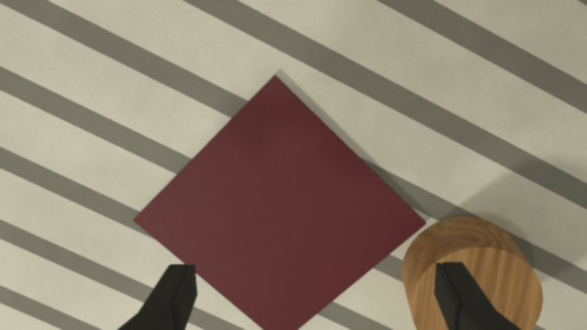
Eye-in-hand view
**How far must you still advance to be level with point (468, 236) in cm? No need to be exact.**
8 cm ahead.

**Align with the cylinder: left or right?**
Right, no doubt.

**up or down, gripper frame, gripper line to point (420, 42), how far
Report lengths in cm. No need to be exact.**
Estimate: 6 cm up.

**Is the tile less than 4 cm from the gripper's fingertips? Yes or no?**
No.

